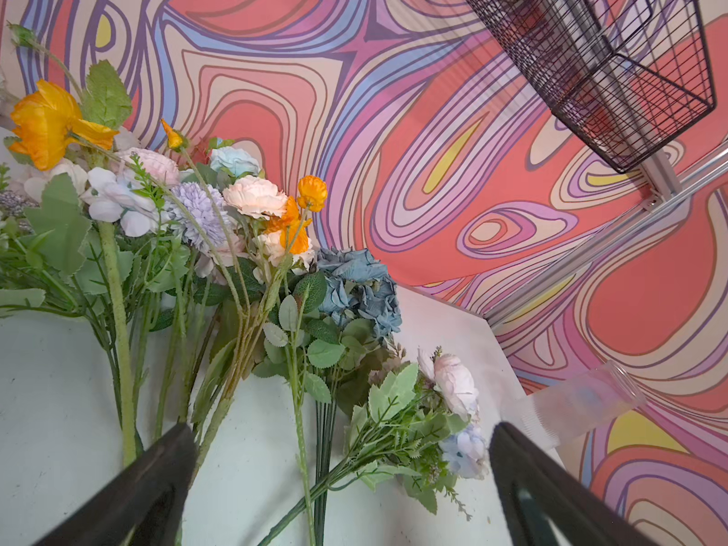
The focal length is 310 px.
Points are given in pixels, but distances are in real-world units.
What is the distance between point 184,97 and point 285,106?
12.7cm

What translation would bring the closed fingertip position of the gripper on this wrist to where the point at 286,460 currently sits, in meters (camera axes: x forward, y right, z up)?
(0.204, -0.069, -0.124)

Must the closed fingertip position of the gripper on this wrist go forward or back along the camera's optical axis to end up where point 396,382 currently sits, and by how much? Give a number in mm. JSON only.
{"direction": "forward", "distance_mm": 214}

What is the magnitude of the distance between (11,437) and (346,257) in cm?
31.3

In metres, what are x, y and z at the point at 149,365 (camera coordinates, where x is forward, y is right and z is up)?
(0.268, -0.199, -0.080)

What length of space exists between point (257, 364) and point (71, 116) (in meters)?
0.248

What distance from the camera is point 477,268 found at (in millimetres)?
749

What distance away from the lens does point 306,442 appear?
32.3 centimetres

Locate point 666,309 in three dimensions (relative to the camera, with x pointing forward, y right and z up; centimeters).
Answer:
(64.0, 58.4, -6.6)

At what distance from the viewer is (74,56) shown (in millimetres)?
316

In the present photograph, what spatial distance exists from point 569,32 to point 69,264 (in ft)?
1.866

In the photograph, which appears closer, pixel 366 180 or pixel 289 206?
pixel 289 206

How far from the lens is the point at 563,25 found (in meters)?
0.393

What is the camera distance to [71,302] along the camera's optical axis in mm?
199

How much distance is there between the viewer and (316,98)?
1.361 feet

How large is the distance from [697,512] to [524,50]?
2.416ft

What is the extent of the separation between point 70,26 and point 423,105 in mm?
433

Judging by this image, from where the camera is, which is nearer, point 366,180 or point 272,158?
point 272,158

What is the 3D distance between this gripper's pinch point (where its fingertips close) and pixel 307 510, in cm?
22.0

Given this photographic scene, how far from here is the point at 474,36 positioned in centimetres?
41.5

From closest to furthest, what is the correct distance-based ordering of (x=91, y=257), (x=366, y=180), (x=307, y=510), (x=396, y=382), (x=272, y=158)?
(x=91, y=257), (x=307, y=510), (x=396, y=382), (x=272, y=158), (x=366, y=180)

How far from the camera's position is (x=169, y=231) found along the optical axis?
10.25 inches

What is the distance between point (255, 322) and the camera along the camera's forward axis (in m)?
0.268

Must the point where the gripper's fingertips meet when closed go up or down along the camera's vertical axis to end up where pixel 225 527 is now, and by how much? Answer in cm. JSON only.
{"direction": "down", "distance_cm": 14.0}

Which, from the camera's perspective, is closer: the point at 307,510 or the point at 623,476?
the point at 307,510

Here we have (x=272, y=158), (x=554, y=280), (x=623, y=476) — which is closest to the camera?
(x=272, y=158)

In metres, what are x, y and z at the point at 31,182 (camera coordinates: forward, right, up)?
(0.175, -0.208, 0.053)
